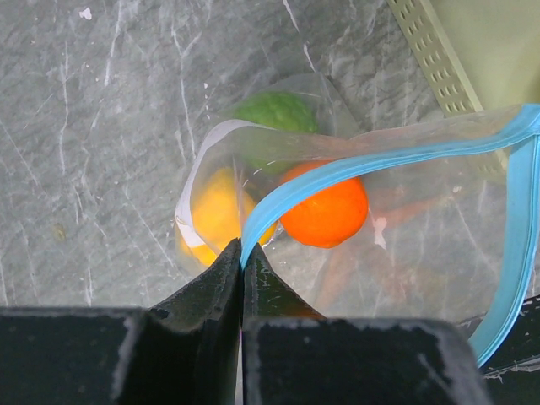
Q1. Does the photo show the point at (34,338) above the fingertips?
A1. No.

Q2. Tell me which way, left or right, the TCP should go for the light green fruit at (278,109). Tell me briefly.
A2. Right!

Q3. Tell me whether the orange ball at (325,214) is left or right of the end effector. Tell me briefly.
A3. It's right for the orange ball at (325,214).

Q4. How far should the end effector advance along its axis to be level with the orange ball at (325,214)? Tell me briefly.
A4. 81 mm or so.

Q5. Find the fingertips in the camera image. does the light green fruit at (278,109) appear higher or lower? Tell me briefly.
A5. The light green fruit at (278,109) is higher in the camera image.

